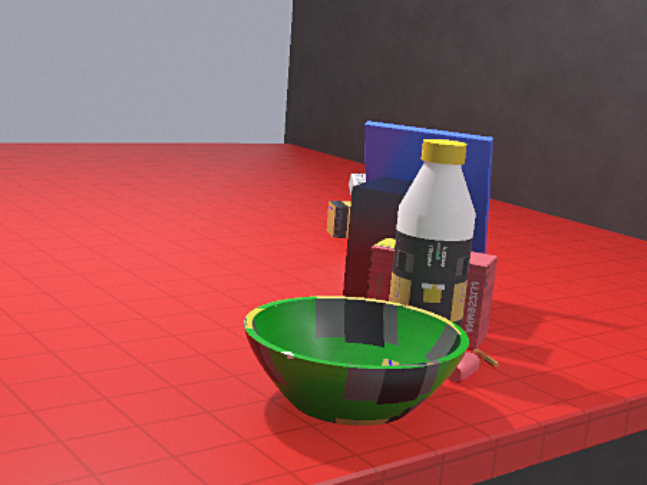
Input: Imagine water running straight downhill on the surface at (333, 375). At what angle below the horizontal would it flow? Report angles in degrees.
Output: ~70 degrees
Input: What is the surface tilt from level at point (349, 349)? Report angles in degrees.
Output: ~52 degrees
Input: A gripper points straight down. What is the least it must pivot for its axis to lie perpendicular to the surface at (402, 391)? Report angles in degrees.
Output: ~60 degrees
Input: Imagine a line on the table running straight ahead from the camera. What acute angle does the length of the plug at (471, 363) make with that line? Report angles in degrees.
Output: ~29 degrees
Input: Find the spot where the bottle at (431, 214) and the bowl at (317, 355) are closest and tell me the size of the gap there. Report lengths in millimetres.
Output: ~13mm
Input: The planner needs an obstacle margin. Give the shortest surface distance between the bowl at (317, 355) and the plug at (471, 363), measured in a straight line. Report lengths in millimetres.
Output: ~25mm
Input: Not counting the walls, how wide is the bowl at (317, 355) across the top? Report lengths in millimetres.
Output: ~129mm
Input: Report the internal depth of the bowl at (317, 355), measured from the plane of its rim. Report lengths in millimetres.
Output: ~46mm
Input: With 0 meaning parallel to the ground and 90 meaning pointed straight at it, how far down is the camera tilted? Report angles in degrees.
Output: ~13 degrees
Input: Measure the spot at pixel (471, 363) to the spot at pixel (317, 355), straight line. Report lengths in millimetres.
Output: ~107mm
